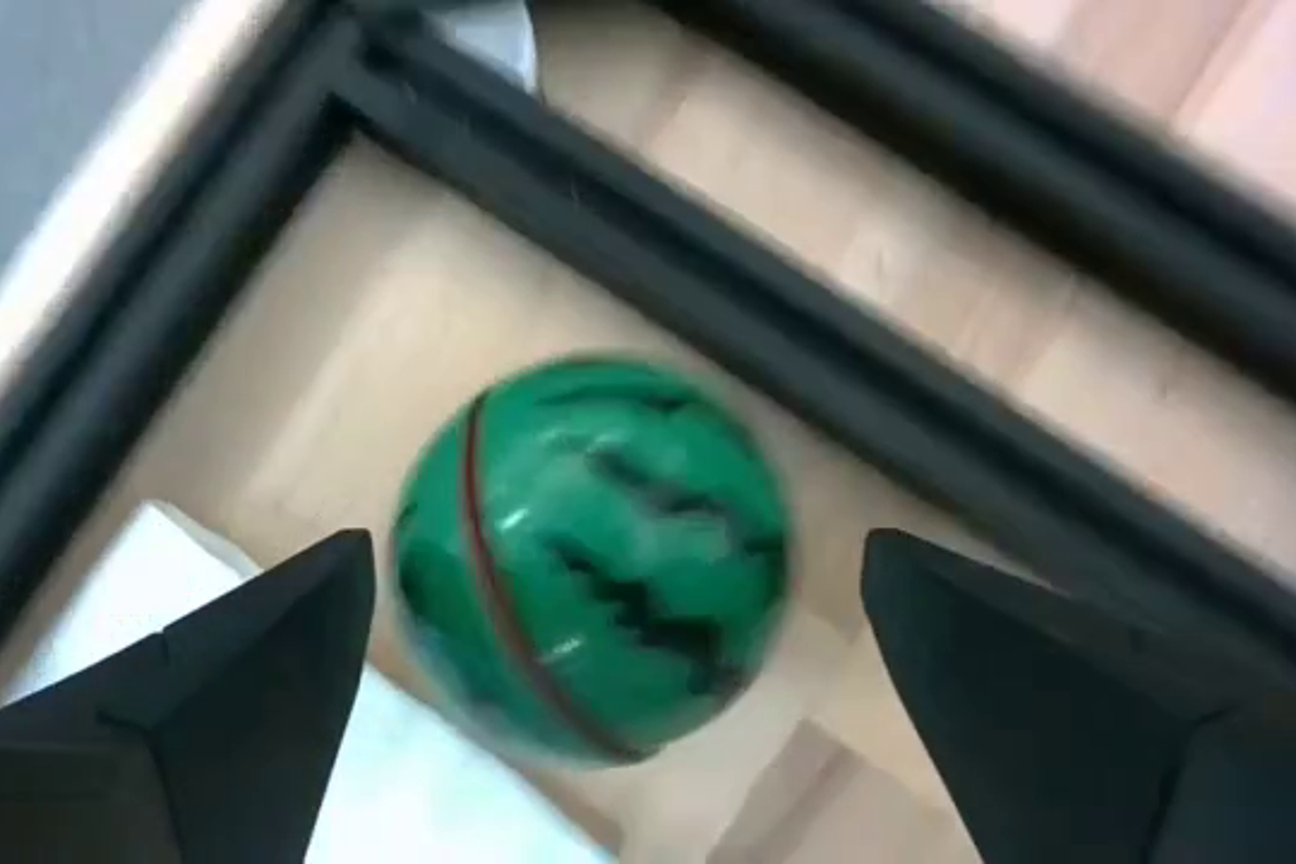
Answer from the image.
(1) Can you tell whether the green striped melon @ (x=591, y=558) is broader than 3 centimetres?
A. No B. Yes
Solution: B
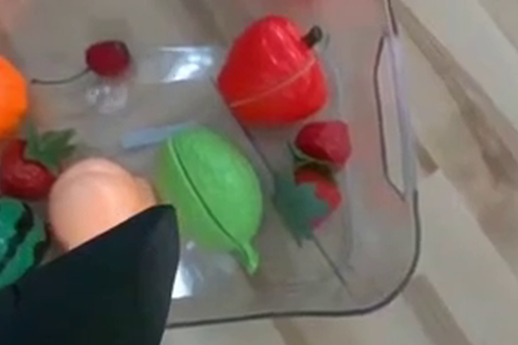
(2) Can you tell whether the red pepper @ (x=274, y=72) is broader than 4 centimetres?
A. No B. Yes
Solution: B
